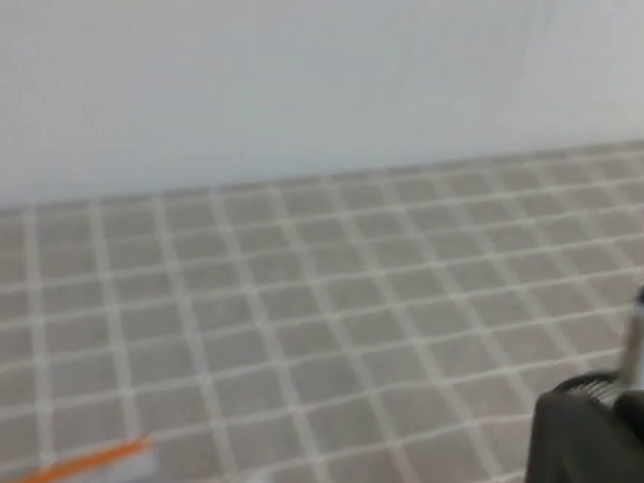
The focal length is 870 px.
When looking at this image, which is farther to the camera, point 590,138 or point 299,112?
point 590,138

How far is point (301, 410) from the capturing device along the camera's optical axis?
50.5 cm

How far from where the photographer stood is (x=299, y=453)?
0.479 metres

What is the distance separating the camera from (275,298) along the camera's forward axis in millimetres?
587

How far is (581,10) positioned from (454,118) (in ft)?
0.419

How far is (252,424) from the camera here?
0.494 metres

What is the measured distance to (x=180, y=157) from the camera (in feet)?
2.247

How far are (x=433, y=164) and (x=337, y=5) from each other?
0.551 feet

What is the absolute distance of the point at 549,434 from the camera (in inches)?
4.08

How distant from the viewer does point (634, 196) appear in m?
0.725

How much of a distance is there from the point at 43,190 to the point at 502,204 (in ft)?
1.175

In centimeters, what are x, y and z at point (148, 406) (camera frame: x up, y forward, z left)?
(-9.6, 49.7, 10.0)

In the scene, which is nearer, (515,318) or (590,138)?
(515,318)

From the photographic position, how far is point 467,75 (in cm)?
73.2

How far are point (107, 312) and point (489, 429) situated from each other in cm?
25.1

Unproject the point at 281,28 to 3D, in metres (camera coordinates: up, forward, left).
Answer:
(0.157, 0.650, 0.031)

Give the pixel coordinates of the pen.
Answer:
[640, 335]

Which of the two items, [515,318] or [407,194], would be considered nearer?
[515,318]
